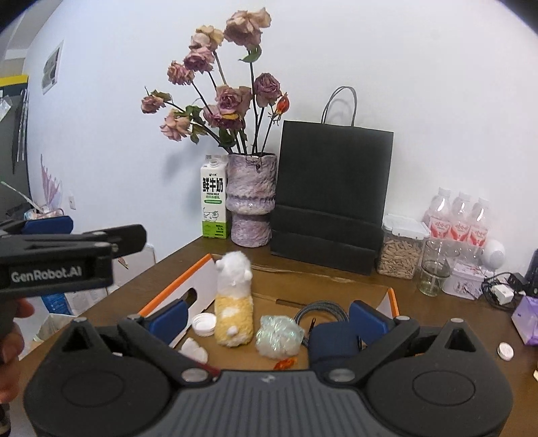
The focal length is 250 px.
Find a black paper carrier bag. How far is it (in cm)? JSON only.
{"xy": [333, 170], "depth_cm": 51.8}
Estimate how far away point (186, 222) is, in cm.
87.2
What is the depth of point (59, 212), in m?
1.25
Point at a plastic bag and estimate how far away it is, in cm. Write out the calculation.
Location: (279, 337)
Endpoints: (257, 331), (301, 343)
Size in the image = sqrt((301 - 257)^2 + (343 - 331)^2) = 46 px
True size: about 6.1 cm
Depth = focal length * true size / size in the image = 250 * 6.1 / 46 = 33.2 cm
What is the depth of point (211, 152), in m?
0.73
